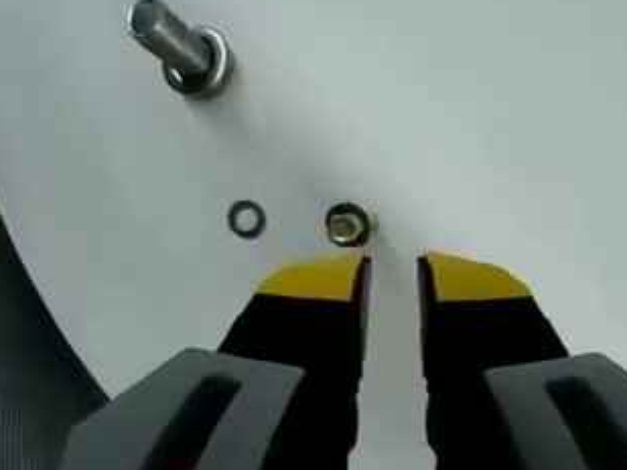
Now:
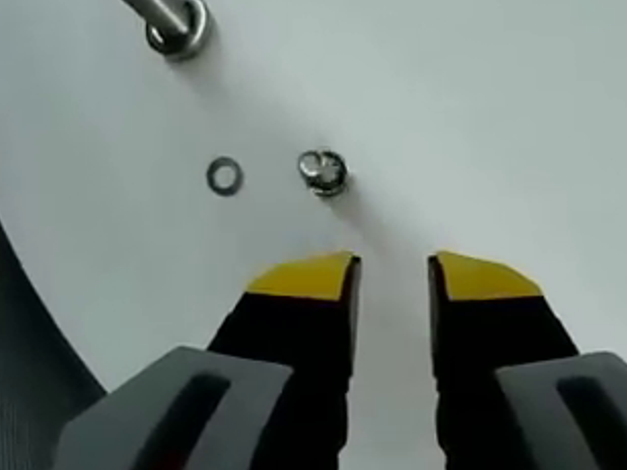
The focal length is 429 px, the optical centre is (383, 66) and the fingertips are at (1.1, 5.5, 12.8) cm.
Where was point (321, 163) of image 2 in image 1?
[350, 225]
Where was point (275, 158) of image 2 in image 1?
[298, 201]
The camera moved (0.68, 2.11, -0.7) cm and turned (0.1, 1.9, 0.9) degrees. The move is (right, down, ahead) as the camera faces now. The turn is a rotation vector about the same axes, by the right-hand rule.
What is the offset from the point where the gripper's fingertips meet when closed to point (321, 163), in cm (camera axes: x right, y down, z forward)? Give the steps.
In image 1: (350, 225)
Lens distortion: too large to triangulate
Depth by eye ≈ 13.9 cm
Right of the camera = (x - centre x) * depth / focal length = (321 - 383) * 13.9 / 429 = -2.0 cm
Down from the camera = (y - centre y) * depth / focal length = (163 - 66) * 13.9 / 429 = 3.1 cm
From the fingertips = (right, down, depth) - fingertips = (-2.0, 3.1, 13.9) - (1.1, 5.5, 12.8) = (-3.1, -2.4, 1.1) cm
Would closing now pinch that exact spot? no
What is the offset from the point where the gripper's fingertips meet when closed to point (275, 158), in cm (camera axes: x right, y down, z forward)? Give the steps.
In image 1: (298, 201)
Lens distortion: too large to triangulate
Depth by eye ≈ 19.7 cm
Right of the camera ≈ -5.1 cm
Down from the camera ≈ 4.4 cm
From the fingertips = (right, down, depth) - fingertips = (-5.1, 4.4, 19.7) - (1.1, 5.5, 12.8) = (-6.2, -1.1, 6.9) cm
Would closing now pinch that exact spot? no
